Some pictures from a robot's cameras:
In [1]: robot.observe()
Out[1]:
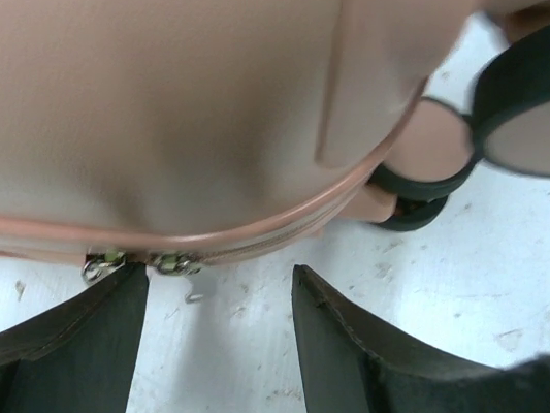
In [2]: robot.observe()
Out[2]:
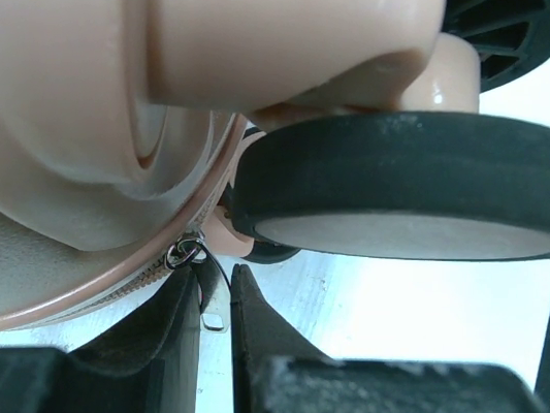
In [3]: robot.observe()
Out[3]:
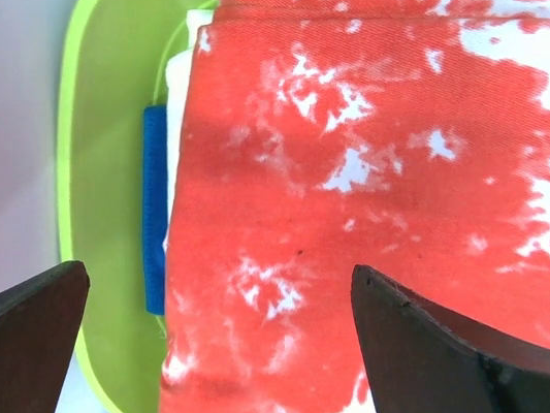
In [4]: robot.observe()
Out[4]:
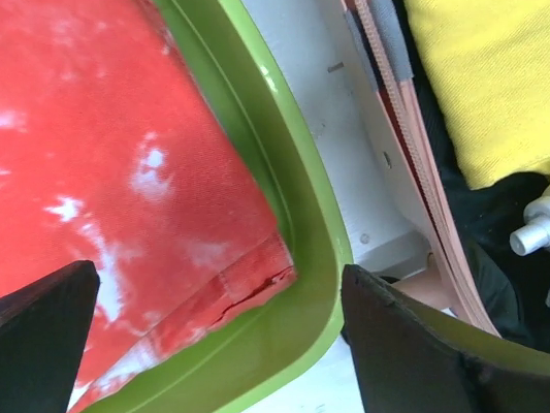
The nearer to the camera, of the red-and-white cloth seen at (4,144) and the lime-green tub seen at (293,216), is the red-and-white cloth.
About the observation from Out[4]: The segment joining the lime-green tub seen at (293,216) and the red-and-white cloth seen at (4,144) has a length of 14.9 cm.
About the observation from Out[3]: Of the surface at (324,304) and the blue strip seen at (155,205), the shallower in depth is the surface at (324,304).
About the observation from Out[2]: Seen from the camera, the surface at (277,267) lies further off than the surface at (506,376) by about 21.1 cm.
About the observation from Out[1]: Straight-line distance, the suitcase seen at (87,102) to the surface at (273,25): 3.7 cm.
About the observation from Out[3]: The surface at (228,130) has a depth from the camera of 20.2 cm.
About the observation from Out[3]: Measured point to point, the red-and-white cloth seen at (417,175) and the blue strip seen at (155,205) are 15.8 cm apart.
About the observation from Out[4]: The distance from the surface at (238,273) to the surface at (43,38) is 14.4 cm.
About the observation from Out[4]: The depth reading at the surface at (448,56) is 24.1 cm.
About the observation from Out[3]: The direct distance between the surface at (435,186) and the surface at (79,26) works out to 17.8 cm.
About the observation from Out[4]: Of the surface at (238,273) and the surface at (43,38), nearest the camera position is the surface at (43,38).
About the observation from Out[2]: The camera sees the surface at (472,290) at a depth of 26.2 cm.
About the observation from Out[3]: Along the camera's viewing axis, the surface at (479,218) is 18.9 cm out.
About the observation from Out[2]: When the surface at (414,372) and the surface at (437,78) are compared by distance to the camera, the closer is the surface at (414,372).
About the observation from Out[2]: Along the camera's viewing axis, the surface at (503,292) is 26.5 cm out.
